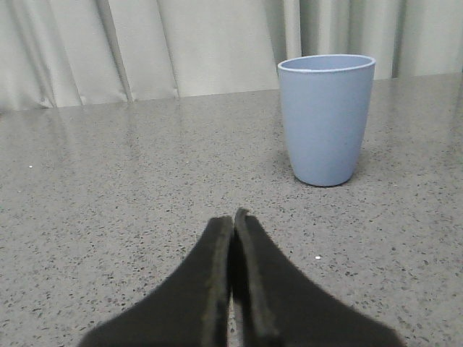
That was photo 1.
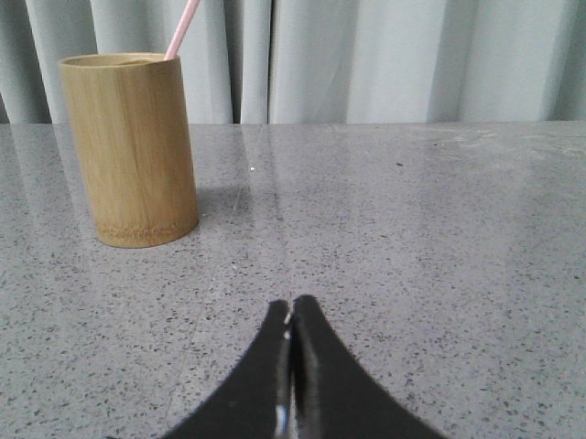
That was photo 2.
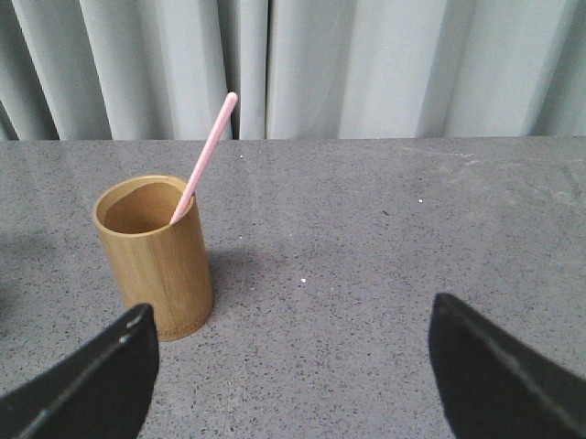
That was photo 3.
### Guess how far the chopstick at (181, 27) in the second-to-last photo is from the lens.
12.3 inches

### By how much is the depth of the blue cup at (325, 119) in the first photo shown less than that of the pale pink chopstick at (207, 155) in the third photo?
2.9 inches

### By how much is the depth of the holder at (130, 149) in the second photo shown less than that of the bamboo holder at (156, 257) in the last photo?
1.8 inches

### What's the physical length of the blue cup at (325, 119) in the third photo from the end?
4.8 inches

